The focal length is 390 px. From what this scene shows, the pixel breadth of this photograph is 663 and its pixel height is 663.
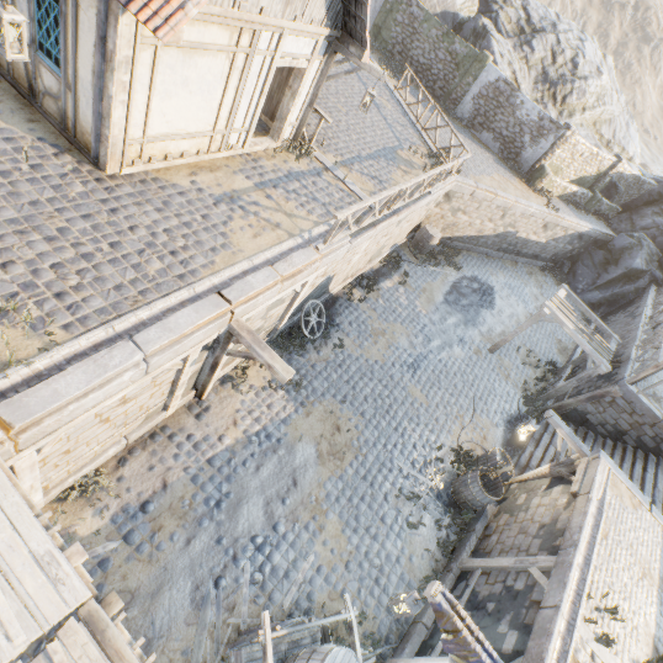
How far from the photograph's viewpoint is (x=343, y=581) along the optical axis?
8.50 m

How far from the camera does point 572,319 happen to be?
1457cm

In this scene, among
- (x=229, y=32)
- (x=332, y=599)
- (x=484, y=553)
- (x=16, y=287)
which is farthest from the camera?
(x=484, y=553)

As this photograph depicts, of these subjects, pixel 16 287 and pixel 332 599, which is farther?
pixel 332 599

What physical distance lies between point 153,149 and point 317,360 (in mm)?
6640

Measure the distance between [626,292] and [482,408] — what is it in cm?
1617

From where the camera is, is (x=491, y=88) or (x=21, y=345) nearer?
(x=21, y=345)

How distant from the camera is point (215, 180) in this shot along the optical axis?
9.09 meters

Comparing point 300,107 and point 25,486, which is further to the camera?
point 300,107

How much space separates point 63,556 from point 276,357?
4121 mm

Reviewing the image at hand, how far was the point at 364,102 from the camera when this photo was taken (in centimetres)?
1083

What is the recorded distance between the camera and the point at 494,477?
11.0 metres

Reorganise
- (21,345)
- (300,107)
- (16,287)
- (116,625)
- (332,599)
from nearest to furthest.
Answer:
(116,625) → (21,345) → (16,287) → (332,599) → (300,107)

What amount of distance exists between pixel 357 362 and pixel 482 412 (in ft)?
16.9

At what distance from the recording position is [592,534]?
26.3ft

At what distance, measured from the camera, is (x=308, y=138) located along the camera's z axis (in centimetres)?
1222

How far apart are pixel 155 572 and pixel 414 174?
47.3 ft

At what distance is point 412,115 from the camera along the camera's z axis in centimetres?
1909

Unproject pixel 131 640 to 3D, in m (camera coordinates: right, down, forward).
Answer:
(-1.98, 3.08, 3.98)

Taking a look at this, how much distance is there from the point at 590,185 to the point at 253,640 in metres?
29.7

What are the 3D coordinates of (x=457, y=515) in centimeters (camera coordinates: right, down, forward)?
(349, 508, 1070)

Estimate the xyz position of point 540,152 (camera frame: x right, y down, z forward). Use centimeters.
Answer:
(1165, -996, 2160)

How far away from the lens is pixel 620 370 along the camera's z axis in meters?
14.1
